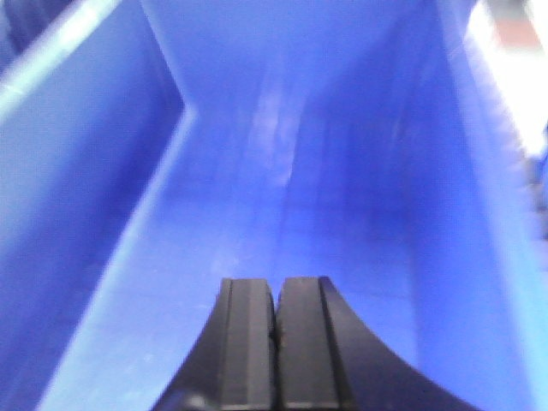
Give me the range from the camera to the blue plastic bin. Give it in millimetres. Estimated at 527 millimeters.
